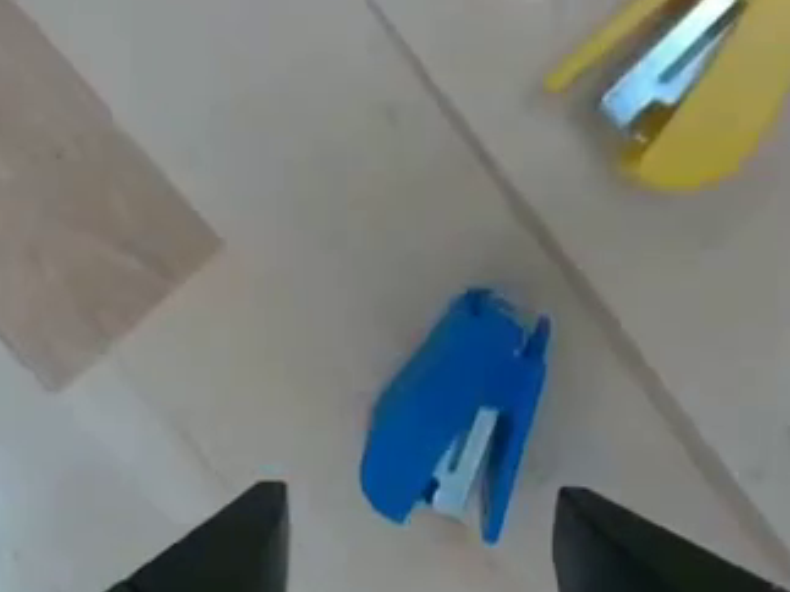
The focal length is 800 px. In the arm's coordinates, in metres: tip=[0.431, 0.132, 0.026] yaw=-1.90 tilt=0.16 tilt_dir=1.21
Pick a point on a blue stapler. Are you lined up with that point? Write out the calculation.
Blue stapler: at (458, 402)
Where the gripper would land: (437, 451)
Offset right in the picture ≈ 0.003 m
Offset up in the picture ≈ 0.009 m
Picture right, in the arm's axes = (cos(yaw), sin(yaw)) = (cos(-1.90), sin(-1.90)) = (-0.323, -0.946)
Picture up, in the arm's axes = (-sin(yaw), cos(yaw)) = (0.946, -0.323)
Move = offset right × picture right + offset up × picture up = 0.003 × (-0.323, -0.946) + 0.009 × (0.946, -0.323) = (0.008, -0.006) m
Goal = tip + move = (0.431, 0.132) + (0.008, -0.006) = (0.439, 0.126) m
Distance to move = √(0.008² + (-0.006)²) = 0.010 m
Lined up (within 0.02 m)? 0.010 < 0.02, so yes
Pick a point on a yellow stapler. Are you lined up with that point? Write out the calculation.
Yellow stapler: at (734, 13)
Where the gripper would land: (437, 451)
Offset right in the picture ≈ 0.036 m
Offset up in the picture ≈ 0.064 m
Picture right, in the arm's axes = (cos(yaw), sin(yaw)) = (cos(-1.90), sin(-1.90)) = (-0.323, -0.946)
Picture up, in the arm's axes = (-sin(yaw), cos(yaw)) = (0.946, -0.323)
Move = offset right × picture right + offset up × picture up = 0.036 × (-0.323, -0.946) + 0.064 × (0.946, -0.323) = (0.049, -0.055) m
Goal = tip + move = (0.431, 0.132) + (0.049, -0.055) = (0.480, 0.077) m
Distance to move = √(0.049² + (-0.055)²) = 0.074 m
Lined up (within 0.02 m)? 0.074 ≥ 0.02, so no
